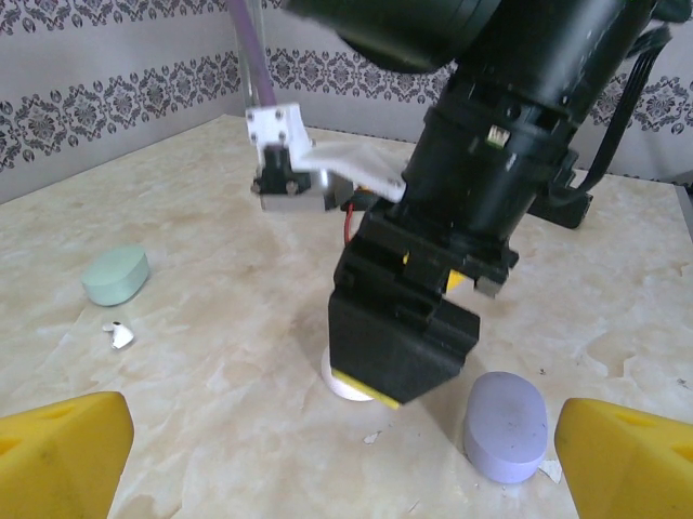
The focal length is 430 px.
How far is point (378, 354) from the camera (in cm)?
17.6
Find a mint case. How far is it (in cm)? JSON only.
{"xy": [115, 274], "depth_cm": 33.6}
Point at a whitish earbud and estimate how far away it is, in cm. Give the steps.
Location: (117, 335)
Edge pixels: (113, 322), (125, 345)
Size in the image = sqrt((125 - 113)**2 + (345 - 322)**2) = 26 px
True size ~ 1.9 cm
Distance = focal length * true size / size in the image = 430 * 1.9 / 26 = 31.4 cm
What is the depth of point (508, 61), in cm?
14.4
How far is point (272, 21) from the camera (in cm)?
74.9
